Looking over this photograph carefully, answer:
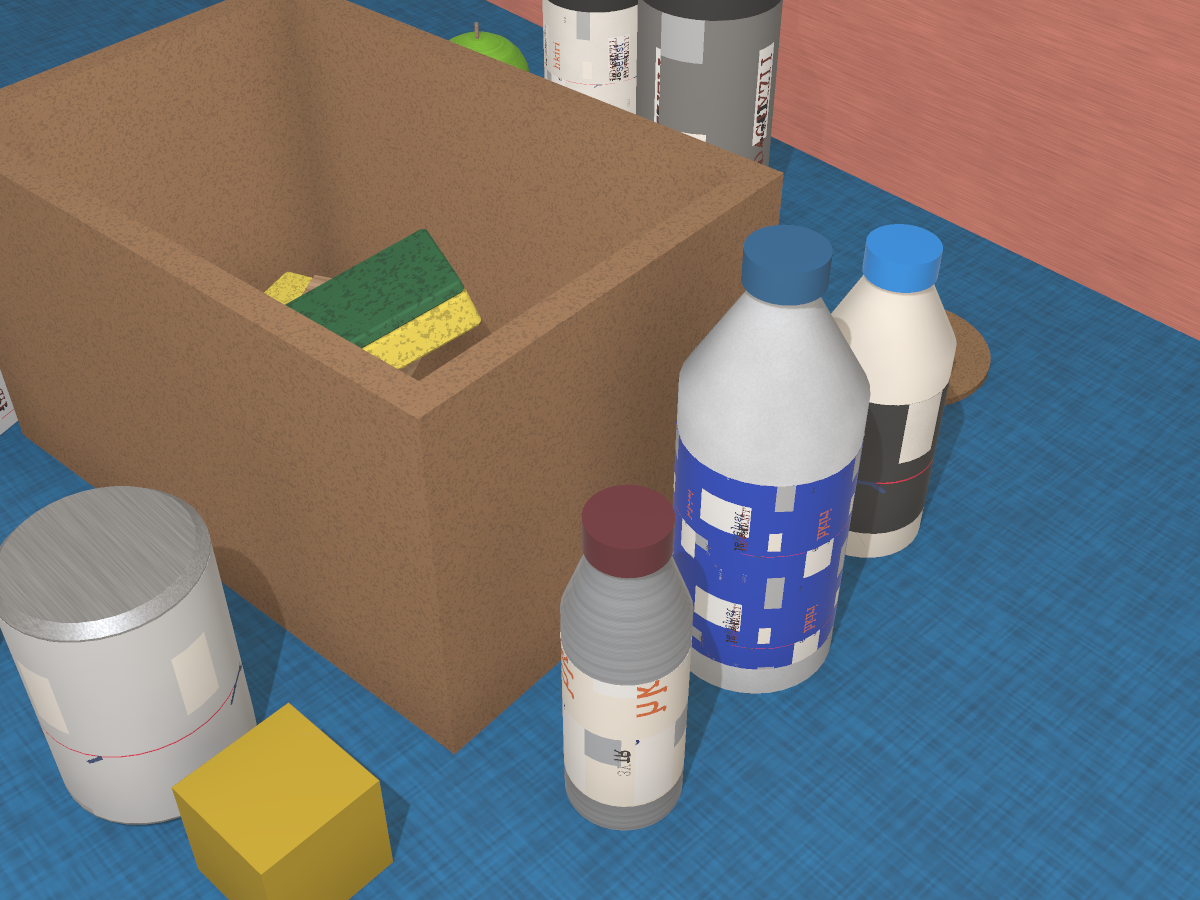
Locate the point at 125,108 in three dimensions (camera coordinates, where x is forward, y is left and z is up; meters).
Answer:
(0.648, 0.218, 0.157)

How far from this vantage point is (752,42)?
0.724 metres

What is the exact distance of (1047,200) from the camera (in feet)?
3.211

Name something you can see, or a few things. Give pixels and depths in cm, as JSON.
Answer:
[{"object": "cube", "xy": [285, 815], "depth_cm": 47.2}]

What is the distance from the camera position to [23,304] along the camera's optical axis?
610 mm

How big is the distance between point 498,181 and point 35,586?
0.287 meters

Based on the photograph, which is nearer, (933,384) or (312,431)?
(312,431)

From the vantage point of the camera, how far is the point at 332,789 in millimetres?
480

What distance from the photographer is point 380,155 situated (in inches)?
27.71

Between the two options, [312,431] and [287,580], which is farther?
[287,580]

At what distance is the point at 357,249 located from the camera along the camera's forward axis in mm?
761

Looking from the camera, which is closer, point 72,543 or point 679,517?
point 72,543

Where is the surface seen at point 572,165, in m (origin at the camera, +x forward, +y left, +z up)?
(0.614, 0.012, 0.124)

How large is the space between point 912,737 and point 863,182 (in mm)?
433

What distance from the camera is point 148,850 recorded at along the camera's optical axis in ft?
1.703

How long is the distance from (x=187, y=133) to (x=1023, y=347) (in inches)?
17.41

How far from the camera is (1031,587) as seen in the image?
2.034 ft

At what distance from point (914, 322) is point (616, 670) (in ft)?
0.645
